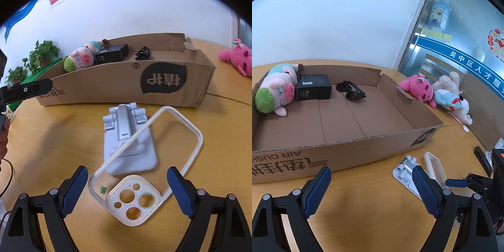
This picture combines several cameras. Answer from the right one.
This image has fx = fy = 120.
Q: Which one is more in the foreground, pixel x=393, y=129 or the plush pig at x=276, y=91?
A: the plush pig at x=276, y=91
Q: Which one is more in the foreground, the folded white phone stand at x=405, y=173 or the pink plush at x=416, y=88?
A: the folded white phone stand
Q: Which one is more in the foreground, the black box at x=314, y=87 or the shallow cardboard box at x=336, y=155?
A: the shallow cardboard box
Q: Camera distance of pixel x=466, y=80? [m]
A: 0.631 m
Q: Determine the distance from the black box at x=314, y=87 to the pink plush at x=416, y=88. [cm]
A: 46.8 cm
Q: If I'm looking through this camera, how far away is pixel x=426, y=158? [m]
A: 0.256 m
